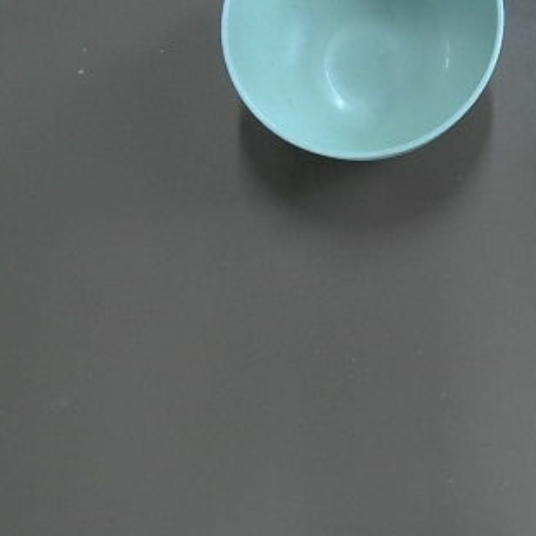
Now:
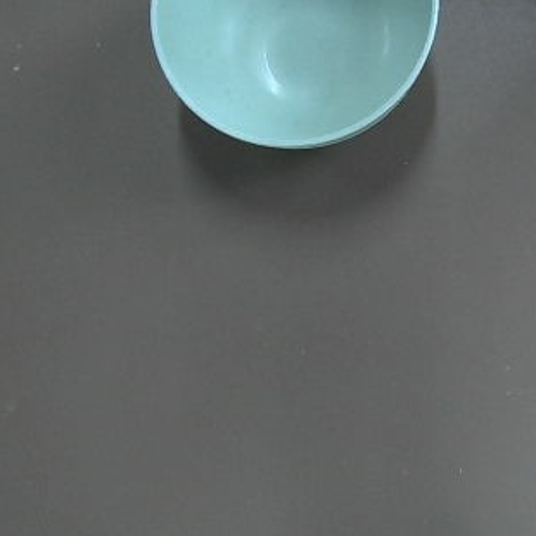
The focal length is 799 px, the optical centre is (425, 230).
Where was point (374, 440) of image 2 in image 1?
[421, 449]
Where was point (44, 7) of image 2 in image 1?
[111, 13]
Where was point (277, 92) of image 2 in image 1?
[337, 103]
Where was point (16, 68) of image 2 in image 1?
[82, 71]
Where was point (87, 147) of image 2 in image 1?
[148, 151]
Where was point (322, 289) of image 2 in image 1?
[374, 298]
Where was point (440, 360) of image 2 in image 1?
[488, 373]
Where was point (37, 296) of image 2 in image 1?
[94, 294]
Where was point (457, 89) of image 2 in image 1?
[513, 106]
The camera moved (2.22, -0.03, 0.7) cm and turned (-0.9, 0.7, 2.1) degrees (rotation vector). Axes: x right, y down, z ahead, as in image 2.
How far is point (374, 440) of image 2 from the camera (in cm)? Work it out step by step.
In image 1: (421, 449)
Lens distortion: small
Without the rotation = (421, 449) rotated by (0.9, -0.7, -2.1) degrees = (419, 436)
Shift in x = 419 - 374 = 45 px
Pixels from centre = 419 - 425 = -6 px
Depth = (focal length * move right - pixels from centre * move ahead) / shift = (799 * 2.22 - (-6) * 0.7) / 45 = (1773.78 - (-4.2)) / 45 = 1777.98 / 45 = 39.5 cm
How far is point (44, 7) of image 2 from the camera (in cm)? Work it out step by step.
In image 1: (111, 13)
Lens distortion: small
Without the rotation = (111, 13) rotated by (0.9, -0.7, -2.1) degrees = (90, 10)
Shift in x = 90 - 44 = 46 px
Pixels from centre = 90 - 425 = -335 px
Depth = (focal length * move right - pixels from centre * move ahead) / shift = (799 * 2.22 - (-335) * 0.7) / 46 = (1773.78 - (-234.5)) / 46 = 2008.28 / 46 = 43.7 cm
